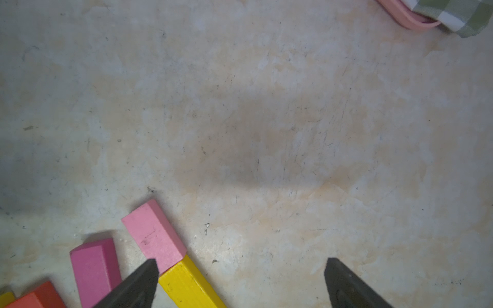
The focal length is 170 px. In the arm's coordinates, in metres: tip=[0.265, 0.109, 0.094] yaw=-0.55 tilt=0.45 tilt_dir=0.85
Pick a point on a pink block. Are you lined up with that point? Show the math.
Pink block: at (146, 222)
Spot straight below the gripper: (238, 212)
Offset right in the image ≈ -0.083 m
Offset up in the image ≈ -0.004 m
Image right, in the arm's axes = (cos(yaw), sin(yaw)) = (cos(-0.55), sin(-0.55)) = (0.853, -0.523)
Image up, in the arm's axes = (-sin(yaw), cos(yaw)) = (0.523, 0.853)
Move = offset right × image right + offset up × image up = -0.083 × (0.853, -0.523) + (-0.004) × (0.523, 0.853) = (-0.073, 0.040) m
New position = tip + move = (0.265, 0.109) + (-0.073, 0.040) = (0.192, 0.149) m
Distance to move = √((-0.073)² + 0.040²) = 0.083 m
Lined up (within 0.02 m)? 0.083 ≥ 0.02, so no
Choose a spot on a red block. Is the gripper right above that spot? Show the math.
Red block: at (43, 297)
Spot straight below the gripper: (238, 212)
Offset right in the image ≈ -0.174 m
Offset up in the image ≈ -0.067 m
Image right, in the arm's axes = (cos(yaw), sin(yaw)) = (cos(-0.55), sin(-0.55)) = (0.853, -0.523)
Image up, in the arm's axes = (-sin(yaw), cos(yaw)) = (0.523, 0.853)
Move = offset right × image right + offset up × image up = -0.174 × (0.853, -0.523) + (-0.067) × (0.523, 0.853) = (-0.183, 0.034) m
New position = tip + move = (0.265, 0.109) + (-0.183, 0.034) = (0.082, 0.143) m
Distance to move = √((-0.183)² + 0.034²) = 0.186 m
Lined up (within 0.02 m)? 0.186 ≥ 0.02, so no
